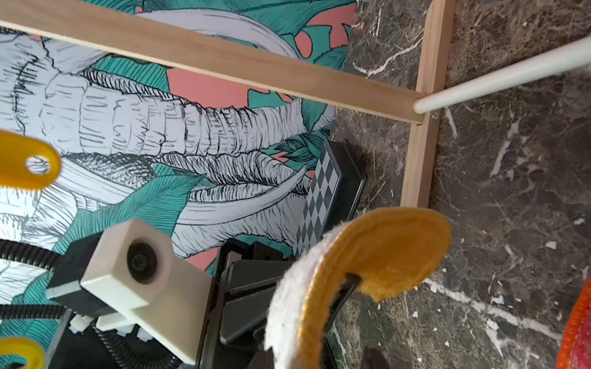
Depth check: which is nearer the camera, point [406, 12] or point [231, 269]?

point [231, 269]

Depth check: which is nearer the camera, point [111, 14] or point [93, 223]?

point [111, 14]

Estimate how far from the lens point [488, 313] is. A rough figure will do.

about 8 inches

depth from camera for point [496, 35]
A rough figure will do.

about 9 inches

Report the depth value at point [219, 282]. A rough figure will do.

about 8 inches

